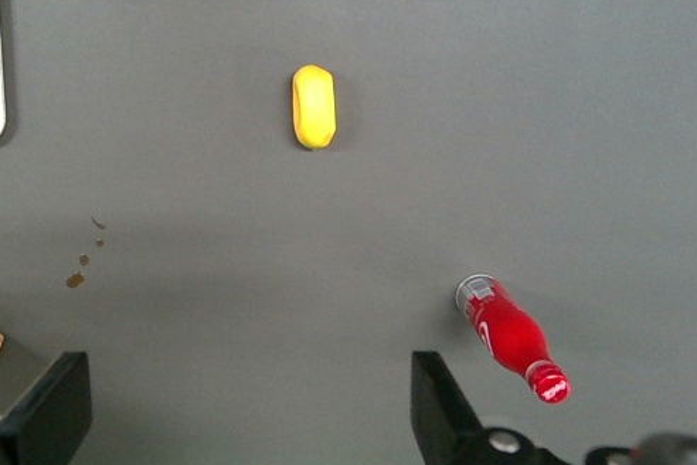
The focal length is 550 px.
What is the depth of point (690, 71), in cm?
57.1
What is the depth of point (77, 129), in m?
0.586
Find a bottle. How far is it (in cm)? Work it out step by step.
Location: (506, 329)
Edge pixels: (495, 357), (533, 321)
Size in the image = √((533 − 495)² + (357 − 321)²) = 52 px
True size ≈ 5.0 cm
Distance from the camera = focal length × true size / size in the image = 550 × 5.0 / 52 = 52.9 cm
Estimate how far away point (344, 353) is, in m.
0.631
